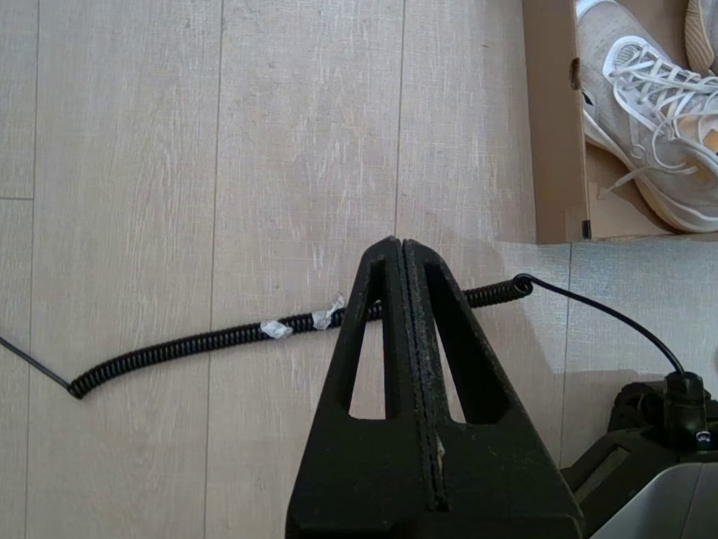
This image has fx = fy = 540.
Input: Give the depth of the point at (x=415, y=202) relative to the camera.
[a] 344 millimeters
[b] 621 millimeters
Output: [b]
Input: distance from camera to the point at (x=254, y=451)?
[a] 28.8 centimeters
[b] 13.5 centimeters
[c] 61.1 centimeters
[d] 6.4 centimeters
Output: [c]
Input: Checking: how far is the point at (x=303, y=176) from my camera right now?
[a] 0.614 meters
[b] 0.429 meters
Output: [a]
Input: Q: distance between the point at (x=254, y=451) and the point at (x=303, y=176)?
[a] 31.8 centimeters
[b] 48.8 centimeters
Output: [a]
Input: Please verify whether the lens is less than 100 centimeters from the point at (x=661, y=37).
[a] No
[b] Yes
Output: [b]
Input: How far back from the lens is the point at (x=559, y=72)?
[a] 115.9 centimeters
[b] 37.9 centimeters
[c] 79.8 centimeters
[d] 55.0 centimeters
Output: [d]
